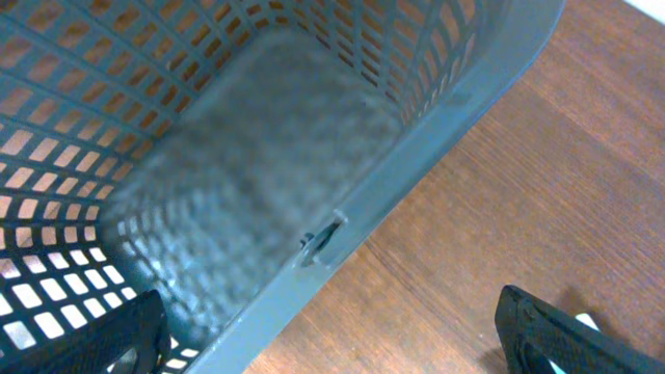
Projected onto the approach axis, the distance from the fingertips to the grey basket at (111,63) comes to 9.3 inches.
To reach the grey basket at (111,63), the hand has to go left.
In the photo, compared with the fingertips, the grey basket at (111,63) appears higher.
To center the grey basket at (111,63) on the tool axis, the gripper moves 7.6 inches left and 1.6 inches up.
